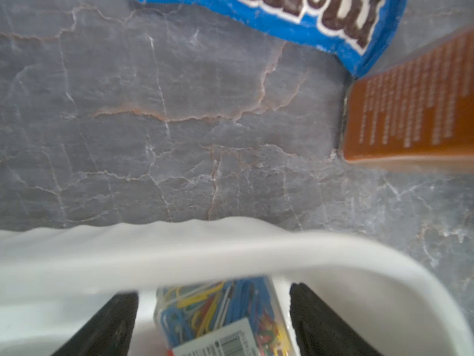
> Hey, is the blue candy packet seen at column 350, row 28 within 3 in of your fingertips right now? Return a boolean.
false
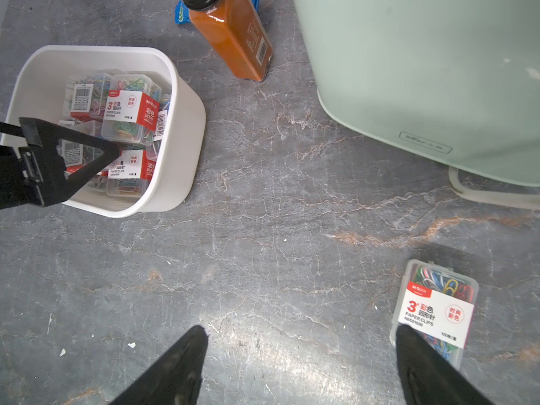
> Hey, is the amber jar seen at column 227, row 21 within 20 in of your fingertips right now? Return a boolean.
true
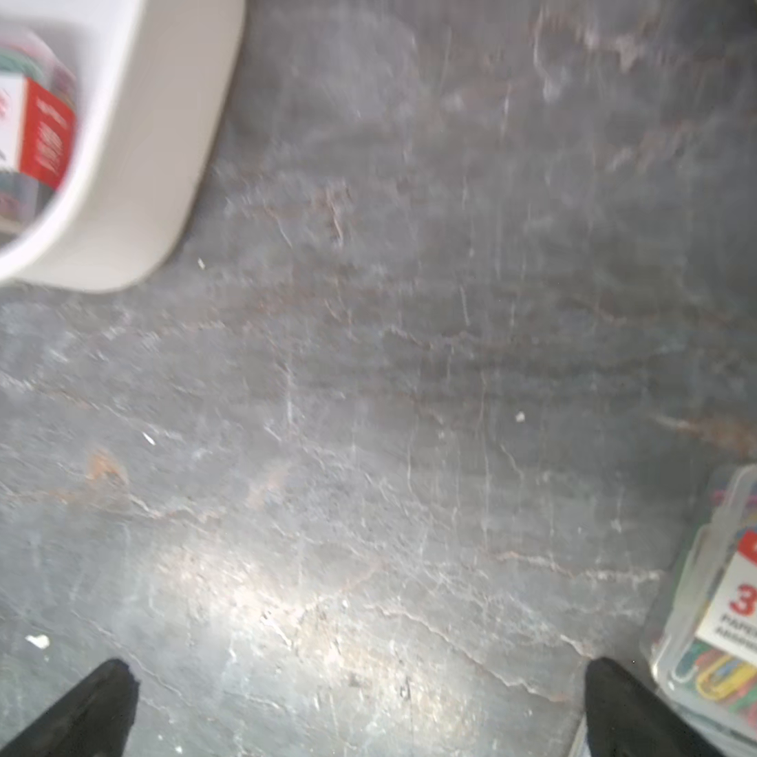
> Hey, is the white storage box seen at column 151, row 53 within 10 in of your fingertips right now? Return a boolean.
true
